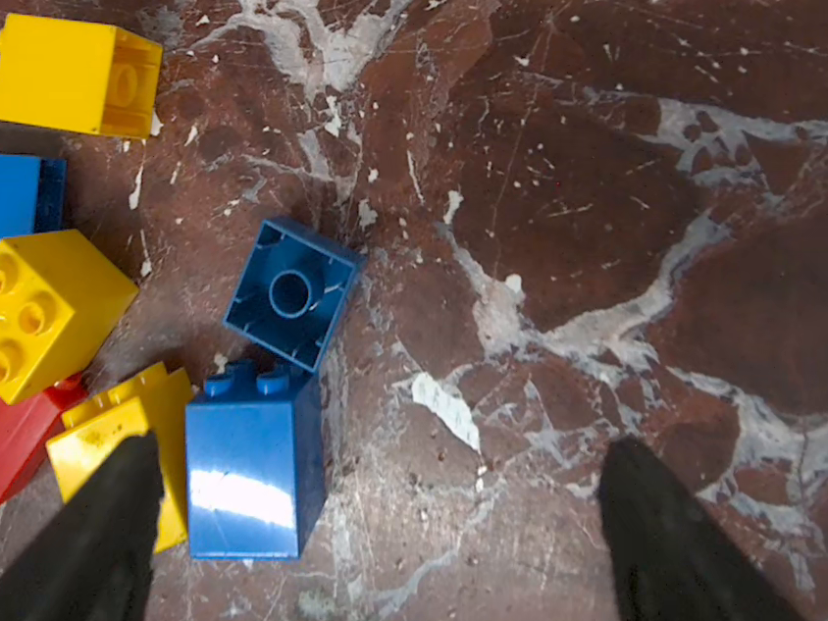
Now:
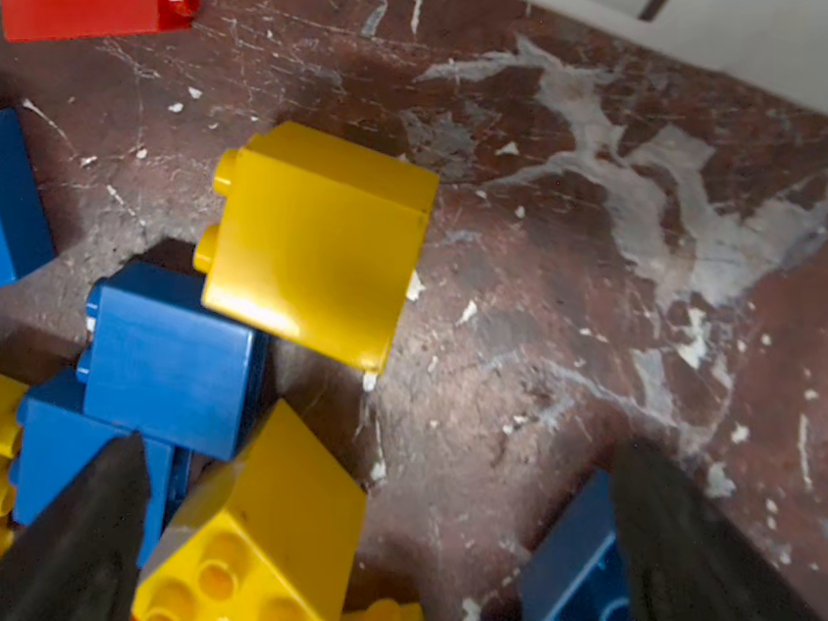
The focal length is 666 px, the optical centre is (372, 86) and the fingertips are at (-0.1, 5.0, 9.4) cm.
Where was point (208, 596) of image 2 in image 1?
out of view
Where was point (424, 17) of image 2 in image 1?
out of view
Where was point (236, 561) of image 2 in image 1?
[9, 272]
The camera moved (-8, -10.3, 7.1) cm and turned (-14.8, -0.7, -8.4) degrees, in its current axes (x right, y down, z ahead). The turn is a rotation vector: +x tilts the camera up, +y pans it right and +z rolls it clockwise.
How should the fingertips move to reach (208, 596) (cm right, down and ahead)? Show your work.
Same point in image 1: out of view, so can't triangulate
Estimated depth: about 12.8 cm
Right of the camera: about -3.2 cm
Down from the camera: about 9.2 cm
Offset = (right, down, depth) - fingertips = (-3.2, 9.2, 12.8) - (-0.1, 5.0, 9.4) = (-3.1, 4.2, 3.4) cm
If I closed now, would that point be between the fingertips? no
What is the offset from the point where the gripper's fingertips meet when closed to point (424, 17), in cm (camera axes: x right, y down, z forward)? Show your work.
Same point in image 1: out of view, so can't triangulate
Estimated depth: about 15.1 cm
Right of the camera = (x - centre x) * depth / focal length = (424 - 372) * 15.1 / 666 = 1.2 cm
Down from the camera = (y - centre y) * depth / focal length = (17 - 86) * 15.1 / 666 = -1.6 cm
Offset = (right, down, depth) - fingertips = (1.2, -1.6, 15.1) - (-0.1, 5.0, 9.4) = (1.3, -6.6, 5.7) cm
If I closed now, would that point be between the fingertips? no
